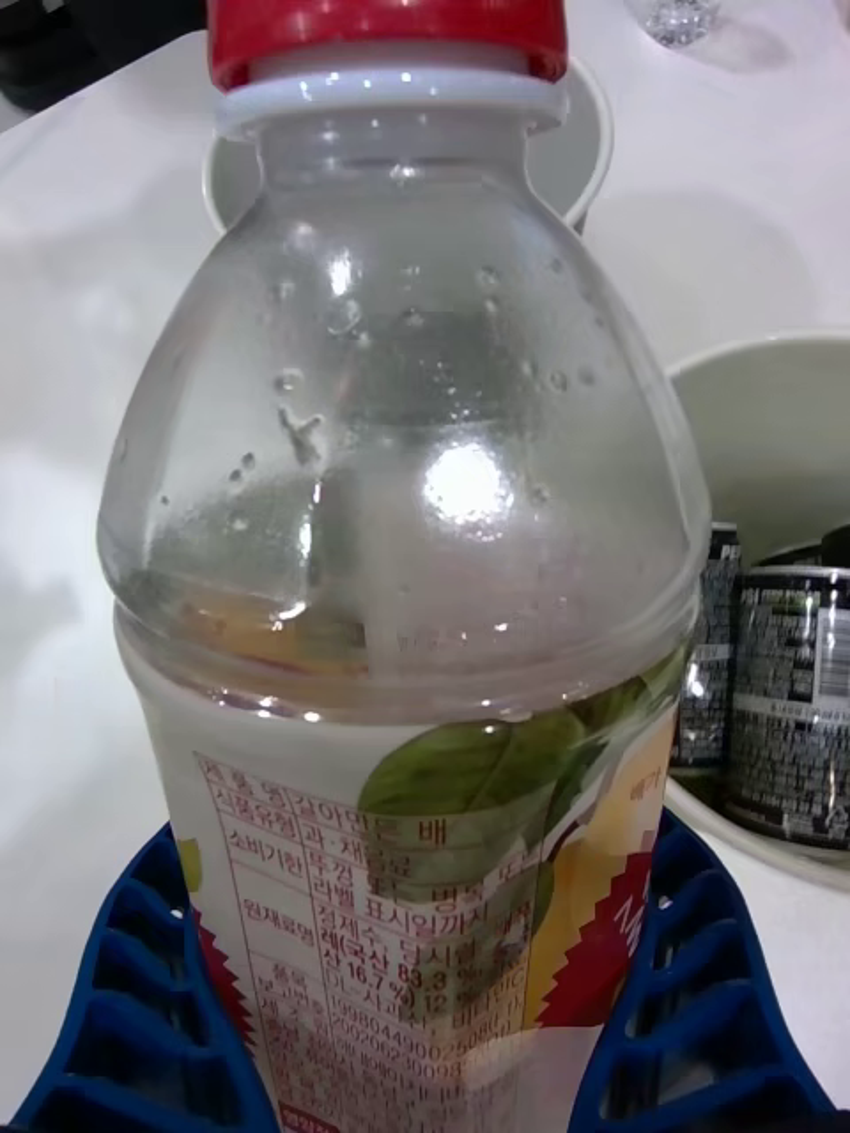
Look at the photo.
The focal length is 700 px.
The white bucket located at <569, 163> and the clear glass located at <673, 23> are 0.48 meters apart.
